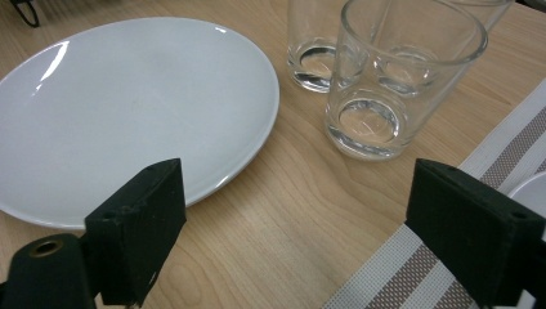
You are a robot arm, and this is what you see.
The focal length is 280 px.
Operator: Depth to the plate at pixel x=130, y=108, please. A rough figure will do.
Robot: Estimated at 0.22 meters.
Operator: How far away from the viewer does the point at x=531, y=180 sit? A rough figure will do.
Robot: Somewhere near 0.17 meters.
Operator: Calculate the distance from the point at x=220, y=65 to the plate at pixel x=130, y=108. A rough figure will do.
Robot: Best guess: 0.08 meters.
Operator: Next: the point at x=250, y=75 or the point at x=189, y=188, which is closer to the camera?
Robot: Going with the point at x=189, y=188.
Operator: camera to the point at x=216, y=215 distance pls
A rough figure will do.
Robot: The camera is 0.17 meters from the point at x=216, y=215.
